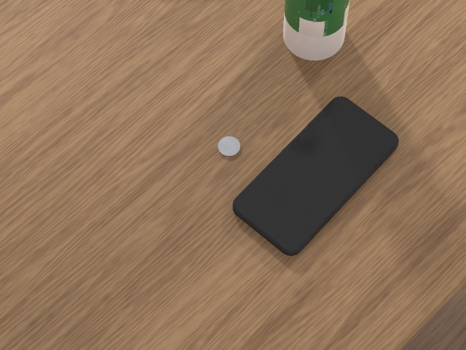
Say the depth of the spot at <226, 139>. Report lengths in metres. About 1.006 m.
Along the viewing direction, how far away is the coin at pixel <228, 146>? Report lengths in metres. About 1.003 m.
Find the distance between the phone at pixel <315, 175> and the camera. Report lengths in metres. About 0.981 m.
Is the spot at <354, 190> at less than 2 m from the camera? Yes.
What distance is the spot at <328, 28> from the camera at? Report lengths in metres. About 0.999 m.
